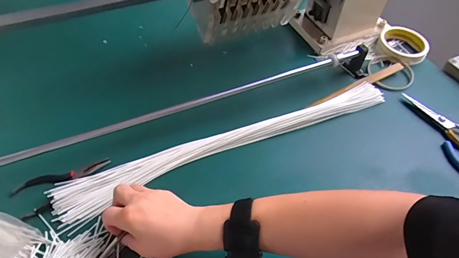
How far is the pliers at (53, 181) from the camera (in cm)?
42.9
